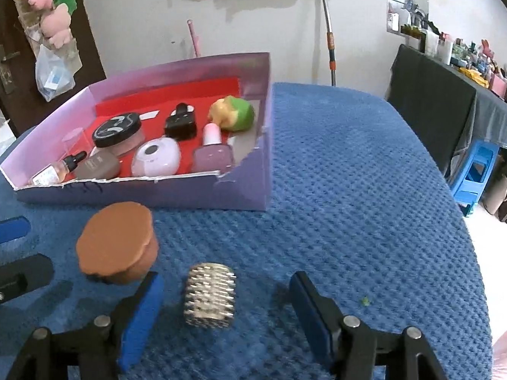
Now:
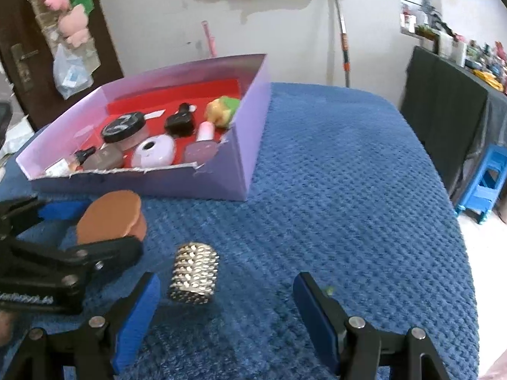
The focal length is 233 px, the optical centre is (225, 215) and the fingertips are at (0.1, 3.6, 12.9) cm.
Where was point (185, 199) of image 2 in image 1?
[199, 210]
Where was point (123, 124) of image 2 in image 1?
[117, 126]
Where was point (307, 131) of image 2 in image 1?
[317, 134]
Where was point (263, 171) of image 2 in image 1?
[280, 177]
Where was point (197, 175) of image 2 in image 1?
[218, 185]
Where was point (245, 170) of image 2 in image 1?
[269, 178]
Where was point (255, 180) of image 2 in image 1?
[273, 187]
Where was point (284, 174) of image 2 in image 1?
[302, 180]
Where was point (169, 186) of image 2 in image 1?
[181, 196]
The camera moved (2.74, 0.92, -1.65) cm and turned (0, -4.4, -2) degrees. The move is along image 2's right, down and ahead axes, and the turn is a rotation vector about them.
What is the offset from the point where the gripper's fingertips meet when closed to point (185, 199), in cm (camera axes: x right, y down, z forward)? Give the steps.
Match in image 1: (199, 210)
Lens distortion: small
Without the rotation = (199, 210) rotated by (0, 4.4, 2) degrees = (217, 209)
Disparity in x = 217 - 185 = 32 px
Pixels from centre = 217 - 225 = -8 px
Depth = (focal length * move right - pixels from centre * move ahead) / disparity = (233 * 2.74 - (-8) * (-1.65)) / 32 = (638.42 - 13.2) / 32 = 625.22 / 32 = 19.5 cm
Right of the camera = (x - centre x) * depth / focal length = (185 - 225) * 19.5 / 233 = -3.3 cm
Down from the camera = (y - centre y) * depth / focal length = (199 - 215) * 19.5 / 233 = -1.3 cm
From the fingertips = (right, down, depth) - fingertips = (-3.3, -1.3, 19.5) - (0.1, 3.6, 12.9) = (-3.4, -4.9, 6.6) cm
Between the fingers? no
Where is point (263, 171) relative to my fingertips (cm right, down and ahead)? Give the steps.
Match in image 1: (280, 177)
Lens distortion: small
Without the rotation = (280, 177) rotated by (0, 4.4, 2) degrees = (301, 178)
Disparity in x = 301 - 263 = 38 px
Pixels from centre = 301 - 225 = 76 px
Depth = (focal length * move right - pixels from centre * move ahead) / disparity = (233 * 2.74 - 76 * (-1.65)) / 38 = (638.42 - (-125.4)) / 38 = 763.82 / 38 = 20.1 cm
Right of the camera = (x - centre x) * depth / focal length = (263 - 225) * 20.1 / 233 = 3.3 cm
Down from the camera = (y - centre y) * depth / focal length = (171 - 215) * 20.1 / 233 = -3.8 cm
From the fingertips = (right, down, depth) - fingertips = (3.3, -3.8, 20.1) - (0.1, 3.6, 12.9) = (3.2, -7.4, 7.2) cm
Between the fingers? no
